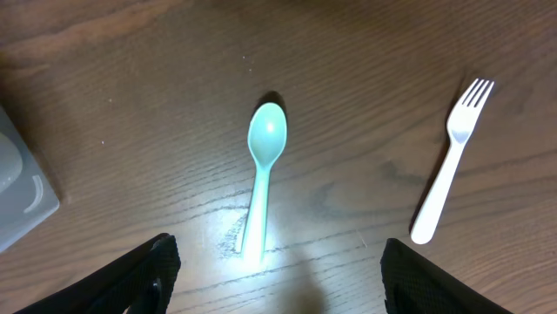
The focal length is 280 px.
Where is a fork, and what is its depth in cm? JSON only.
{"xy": [448, 170], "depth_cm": 25.6}
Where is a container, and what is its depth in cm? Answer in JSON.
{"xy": [22, 187], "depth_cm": 25.0}
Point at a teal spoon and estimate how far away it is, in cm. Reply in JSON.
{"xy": [262, 175], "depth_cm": 24.9}
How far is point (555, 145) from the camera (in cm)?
25.9
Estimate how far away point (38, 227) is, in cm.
26.4
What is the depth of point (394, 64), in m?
0.236
